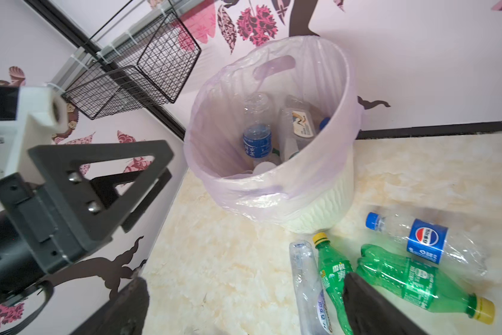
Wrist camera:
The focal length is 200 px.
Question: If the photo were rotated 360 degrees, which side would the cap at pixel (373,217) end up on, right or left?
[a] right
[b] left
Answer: a

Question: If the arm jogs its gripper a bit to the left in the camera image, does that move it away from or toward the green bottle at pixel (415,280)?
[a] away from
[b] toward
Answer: a

